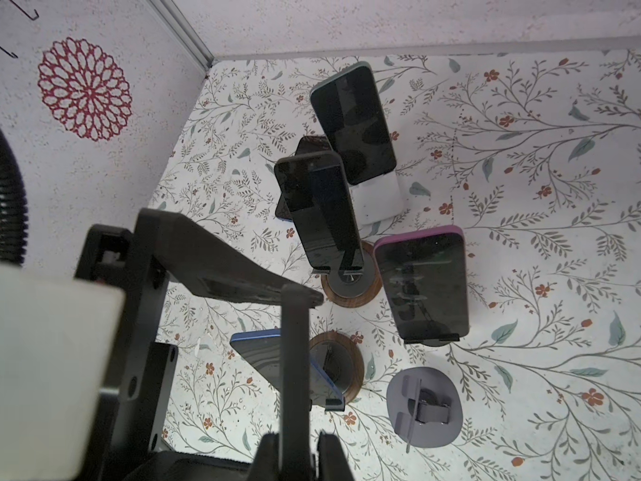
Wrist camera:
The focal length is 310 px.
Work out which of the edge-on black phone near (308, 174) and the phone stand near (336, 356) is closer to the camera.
The edge-on black phone is nearer.
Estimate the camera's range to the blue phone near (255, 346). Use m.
Depth: 0.297 metres.
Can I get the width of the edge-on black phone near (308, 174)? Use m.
About 0.067 metres across.
